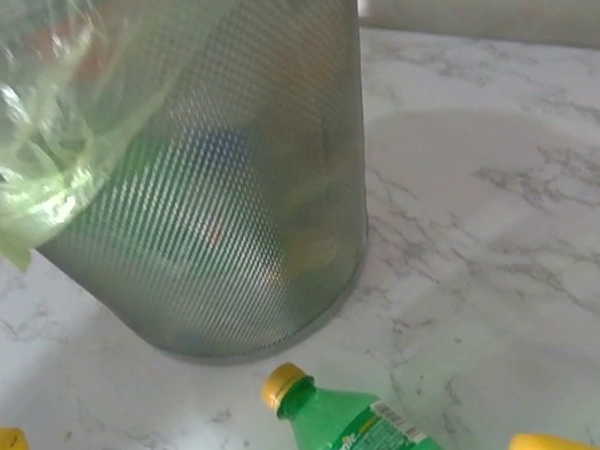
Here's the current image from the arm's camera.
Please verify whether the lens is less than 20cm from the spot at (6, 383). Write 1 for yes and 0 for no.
0
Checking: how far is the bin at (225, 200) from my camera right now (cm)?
23.4cm.
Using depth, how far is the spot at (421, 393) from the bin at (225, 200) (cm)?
19.0cm.
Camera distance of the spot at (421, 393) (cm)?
33.4cm.
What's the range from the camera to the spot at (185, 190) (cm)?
21.7cm.
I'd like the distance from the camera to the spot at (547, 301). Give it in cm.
35.6cm.
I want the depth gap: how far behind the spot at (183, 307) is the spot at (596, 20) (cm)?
20.2cm.
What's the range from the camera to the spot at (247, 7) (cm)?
17.8cm.
